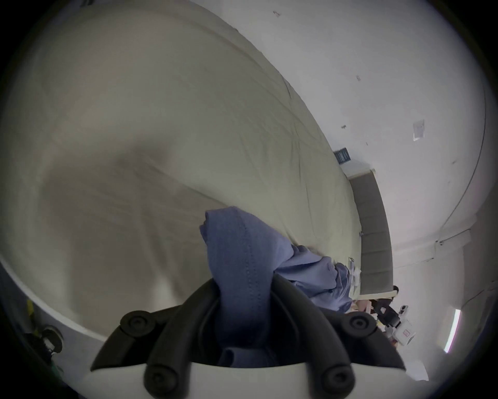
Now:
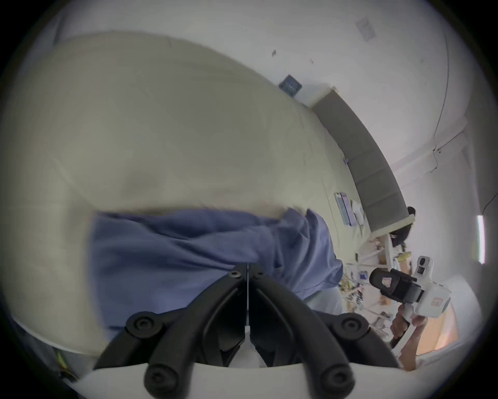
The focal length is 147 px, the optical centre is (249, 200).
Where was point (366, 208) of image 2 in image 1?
[362, 275]
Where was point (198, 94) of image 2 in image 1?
[301, 145]
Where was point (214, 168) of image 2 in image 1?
[313, 220]
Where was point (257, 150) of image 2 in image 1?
[326, 212]
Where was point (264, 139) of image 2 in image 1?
[328, 203]
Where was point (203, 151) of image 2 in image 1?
[309, 204]
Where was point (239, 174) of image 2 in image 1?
[320, 228]
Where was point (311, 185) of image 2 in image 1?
[341, 247]
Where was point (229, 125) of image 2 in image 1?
[317, 186]
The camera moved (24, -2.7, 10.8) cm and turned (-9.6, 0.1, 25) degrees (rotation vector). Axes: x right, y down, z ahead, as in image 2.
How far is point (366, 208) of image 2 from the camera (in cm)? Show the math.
Match in image 1: (362, 275)
Lens distortion: too large to triangulate
Depth: about 77.0 cm
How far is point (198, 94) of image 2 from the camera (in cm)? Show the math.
Match in image 1: (301, 145)
Lens distortion: too large to triangulate
Depth: about 37.9 cm
